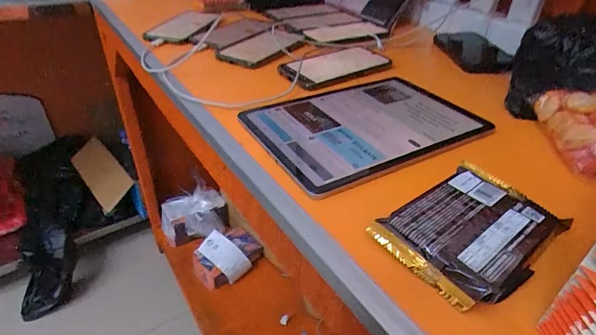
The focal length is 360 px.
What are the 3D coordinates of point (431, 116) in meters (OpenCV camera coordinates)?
(0.152, -0.058, 0.414)

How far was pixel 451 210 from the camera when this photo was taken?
28.0 centimetres

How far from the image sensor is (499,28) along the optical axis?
2.132ft

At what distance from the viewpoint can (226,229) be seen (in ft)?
3.64

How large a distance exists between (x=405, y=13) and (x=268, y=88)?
389 mm

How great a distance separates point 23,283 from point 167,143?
0.62 m

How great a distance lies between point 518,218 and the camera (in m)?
0.27

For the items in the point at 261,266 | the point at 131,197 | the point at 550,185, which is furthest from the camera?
the point at 131,197

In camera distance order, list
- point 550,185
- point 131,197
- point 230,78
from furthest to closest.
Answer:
point 131,197 > point 230,78 > point 550,185

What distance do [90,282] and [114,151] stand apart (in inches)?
18.85

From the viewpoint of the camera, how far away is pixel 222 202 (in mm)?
1158

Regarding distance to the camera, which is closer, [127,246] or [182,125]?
[182,125]

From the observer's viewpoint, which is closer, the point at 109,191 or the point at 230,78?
the point at 230,78

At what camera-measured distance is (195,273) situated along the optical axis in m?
1.12

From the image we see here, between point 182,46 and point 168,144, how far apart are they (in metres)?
0.48

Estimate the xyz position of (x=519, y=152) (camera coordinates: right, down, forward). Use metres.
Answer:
(0.253, -0.017, 0.417)

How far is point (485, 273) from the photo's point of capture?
0.24 meters

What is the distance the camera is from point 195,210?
1.10 meters

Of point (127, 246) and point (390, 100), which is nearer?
point (390, 100)

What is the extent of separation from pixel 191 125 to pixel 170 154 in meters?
0.63

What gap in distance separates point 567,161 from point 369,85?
0.23 m

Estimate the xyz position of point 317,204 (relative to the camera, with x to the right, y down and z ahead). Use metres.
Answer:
(0.016, 0.032, 0.312)

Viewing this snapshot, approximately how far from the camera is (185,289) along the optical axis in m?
1.13
